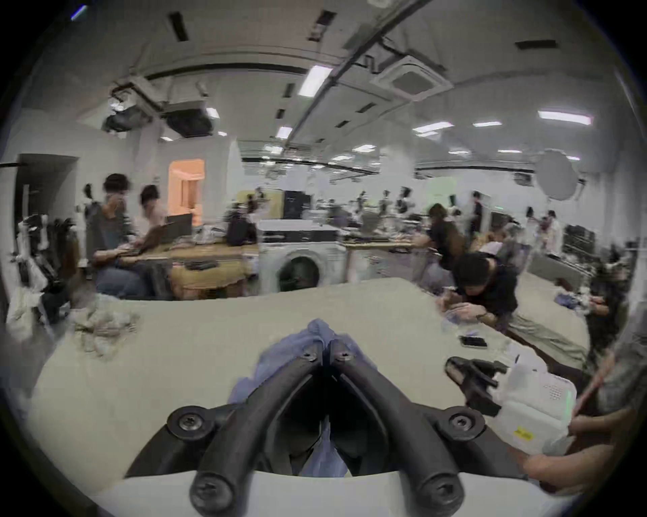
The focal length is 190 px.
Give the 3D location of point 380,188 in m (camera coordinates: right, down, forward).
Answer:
(2.030, -2.538, 6.413)

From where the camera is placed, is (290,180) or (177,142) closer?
(177,142)

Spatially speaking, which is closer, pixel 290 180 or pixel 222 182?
pixel 222 182

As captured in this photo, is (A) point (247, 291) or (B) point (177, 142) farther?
(B) point (177, 142)

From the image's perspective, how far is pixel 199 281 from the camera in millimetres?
1317

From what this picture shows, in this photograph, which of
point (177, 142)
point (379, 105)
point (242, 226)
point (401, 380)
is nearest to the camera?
point (401, 380)

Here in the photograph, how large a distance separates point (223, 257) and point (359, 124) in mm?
8201

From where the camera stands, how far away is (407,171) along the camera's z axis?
5963 millimetres

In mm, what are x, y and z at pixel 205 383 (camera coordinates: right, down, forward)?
(-324, 344, 390)

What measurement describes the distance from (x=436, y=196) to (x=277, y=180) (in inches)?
229.30

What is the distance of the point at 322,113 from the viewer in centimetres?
631.1

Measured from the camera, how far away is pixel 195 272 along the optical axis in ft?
4.828

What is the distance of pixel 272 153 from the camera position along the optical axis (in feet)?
23.096

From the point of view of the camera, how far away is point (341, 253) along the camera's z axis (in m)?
1.476

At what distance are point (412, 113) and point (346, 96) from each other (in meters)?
2.470

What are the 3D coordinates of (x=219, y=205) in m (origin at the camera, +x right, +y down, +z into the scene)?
(-3.122, -1.599, 5.065)

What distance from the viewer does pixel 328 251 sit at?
1.413m

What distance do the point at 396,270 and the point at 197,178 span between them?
19.015ft

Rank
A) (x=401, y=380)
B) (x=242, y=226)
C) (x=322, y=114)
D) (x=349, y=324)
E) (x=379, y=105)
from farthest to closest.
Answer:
(x=322, y=114)
(x=379, y=105)
(x=242, y=226)
(x=349, y=324)
(x=401, y=380)

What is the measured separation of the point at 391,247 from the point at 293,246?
2.720ft

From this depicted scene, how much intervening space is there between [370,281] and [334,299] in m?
0.362

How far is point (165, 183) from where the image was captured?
4090 mm

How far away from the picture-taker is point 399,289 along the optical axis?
1100 mm
